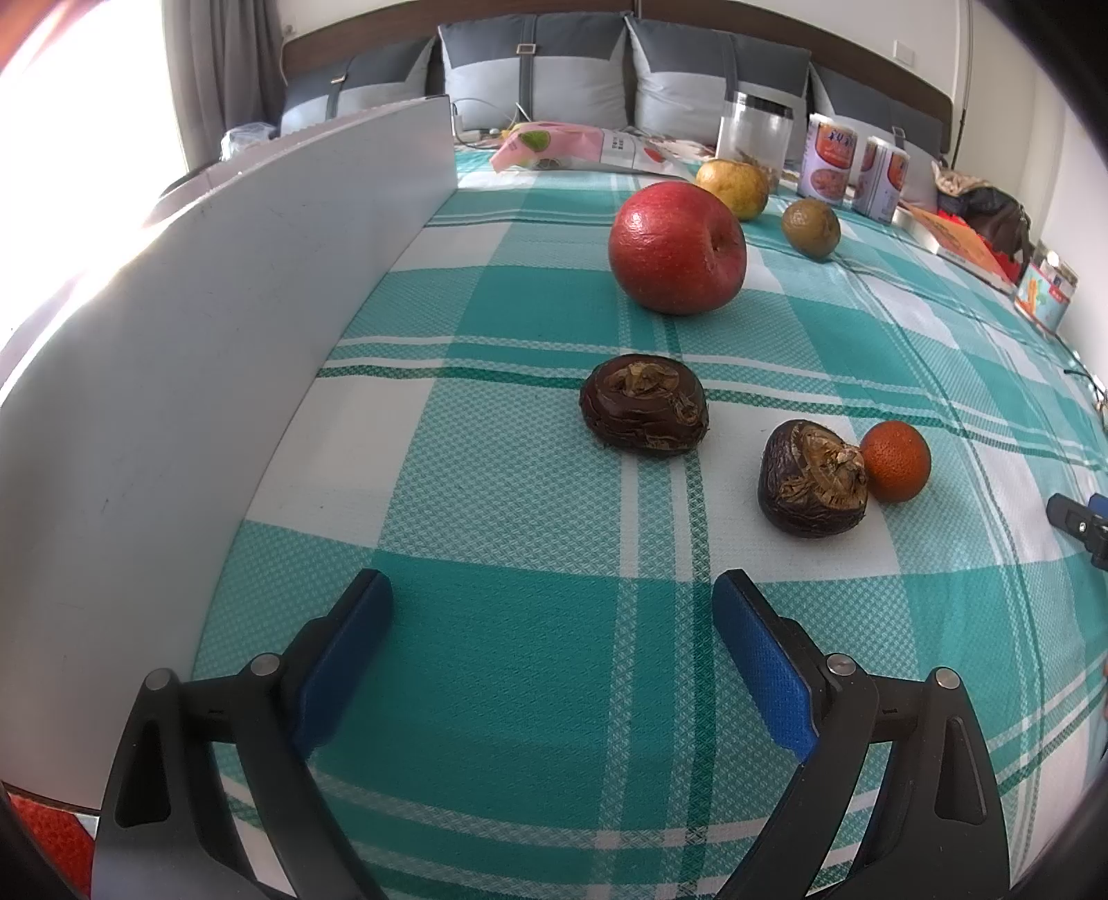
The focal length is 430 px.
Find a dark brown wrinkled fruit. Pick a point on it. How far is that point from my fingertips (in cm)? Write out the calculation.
Where the fingertips would meet: at (547, 569), depth ≈ 13.1 cm
Dark brown wrinkled fruit: at (640, 401), depth ≈ 13.4 cm
Ahead = object depth − fingertip depth = 13.4 − 13.1 = 0.3 cm
Right of the fingertips ≈ 3.0 cm
Down from the fingertips ≈ -5.3 cm
Total distance = √(ahead² + right² + down²) = √(0.3² + 3.0² + (-5.3)²) = 6.1 cm
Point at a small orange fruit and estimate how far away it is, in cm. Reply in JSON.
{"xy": [894, 451], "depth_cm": 11.5}
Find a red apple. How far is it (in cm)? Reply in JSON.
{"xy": [675, 241], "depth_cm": 15.9}
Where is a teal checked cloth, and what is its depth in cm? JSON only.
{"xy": [552, 729], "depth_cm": 9.1}
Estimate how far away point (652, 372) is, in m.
0.138
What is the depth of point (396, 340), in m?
0.189
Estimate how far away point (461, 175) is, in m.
0.381
